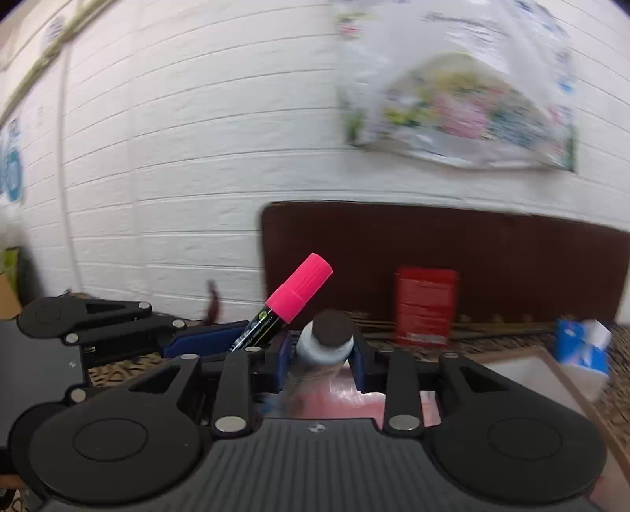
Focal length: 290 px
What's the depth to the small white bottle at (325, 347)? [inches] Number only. 4.2
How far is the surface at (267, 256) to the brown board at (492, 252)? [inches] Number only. 14.8
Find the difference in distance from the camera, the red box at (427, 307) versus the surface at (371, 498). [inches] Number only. 15.2
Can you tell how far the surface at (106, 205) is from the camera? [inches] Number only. 20.9
